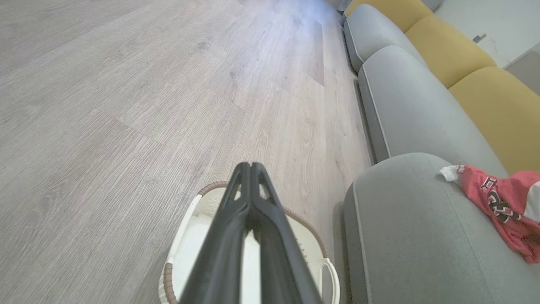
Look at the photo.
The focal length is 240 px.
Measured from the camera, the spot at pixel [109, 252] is 41 centimeters away.
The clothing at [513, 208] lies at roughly 48 centimeters from the camera.
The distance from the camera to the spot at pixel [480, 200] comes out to 53 centimeters.
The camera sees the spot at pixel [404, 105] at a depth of 114 centimeters.
